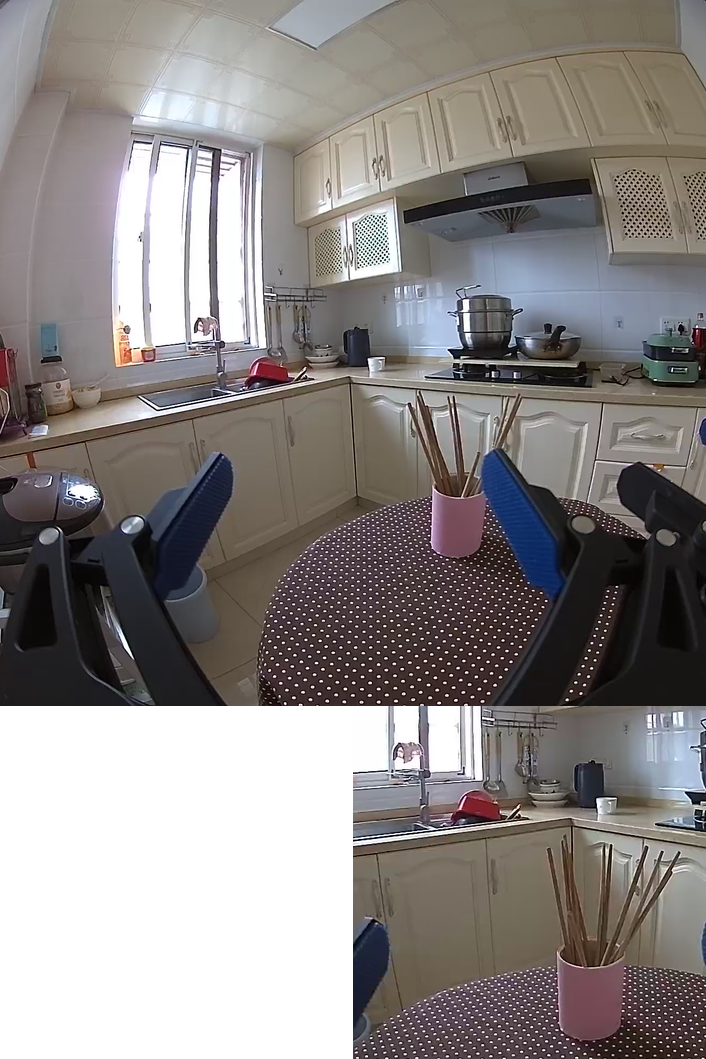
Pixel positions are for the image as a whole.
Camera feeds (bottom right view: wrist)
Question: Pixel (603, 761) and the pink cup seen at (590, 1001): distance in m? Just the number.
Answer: 1.97

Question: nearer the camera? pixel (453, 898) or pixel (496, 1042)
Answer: pixel (496, 1042)

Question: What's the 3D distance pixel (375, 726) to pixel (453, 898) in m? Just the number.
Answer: 0.96

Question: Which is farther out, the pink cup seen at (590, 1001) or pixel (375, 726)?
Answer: pixel (375, 726)

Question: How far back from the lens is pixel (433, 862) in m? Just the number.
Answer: 1.36

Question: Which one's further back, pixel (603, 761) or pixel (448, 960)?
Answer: pixel (603, 761)

